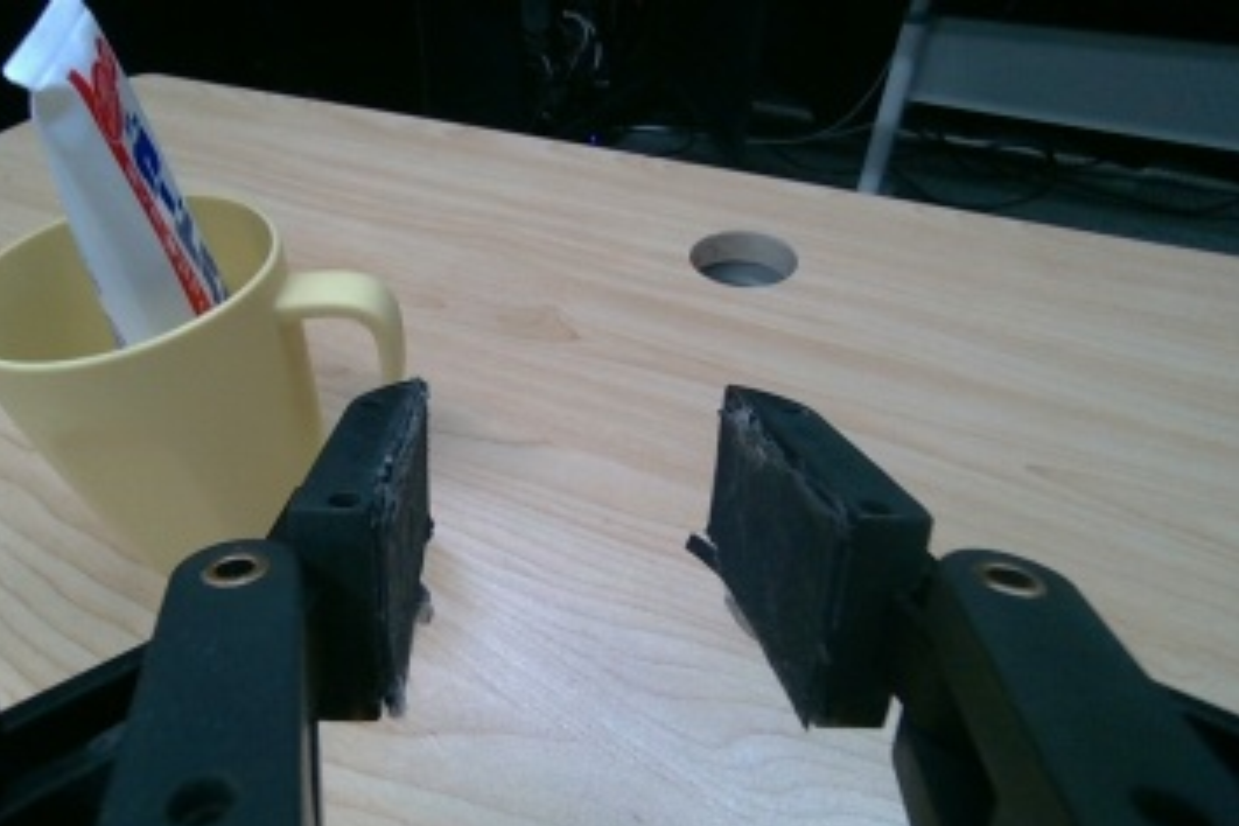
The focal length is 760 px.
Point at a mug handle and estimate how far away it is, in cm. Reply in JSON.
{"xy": [323, 292], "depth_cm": 20.6}
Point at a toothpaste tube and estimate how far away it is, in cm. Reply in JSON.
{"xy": [152, 271], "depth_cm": 18.6}
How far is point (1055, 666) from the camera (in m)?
0.06
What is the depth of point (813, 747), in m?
0.20
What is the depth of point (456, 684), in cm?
21.9
